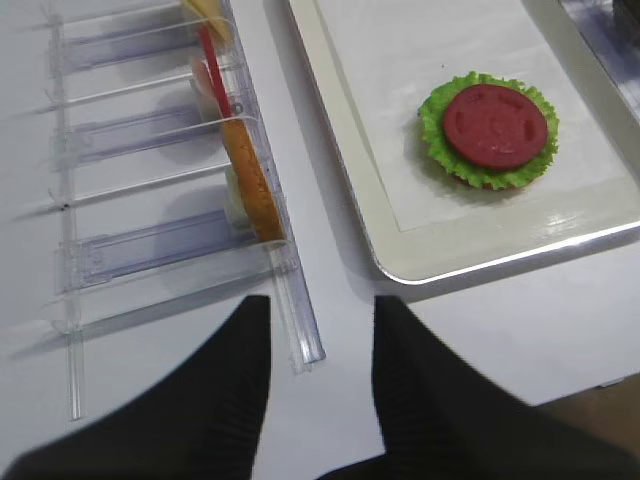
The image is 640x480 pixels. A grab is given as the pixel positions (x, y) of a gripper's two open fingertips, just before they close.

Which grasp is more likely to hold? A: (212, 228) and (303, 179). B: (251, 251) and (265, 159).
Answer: A

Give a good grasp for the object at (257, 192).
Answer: [[197, 155], [304, 201]]

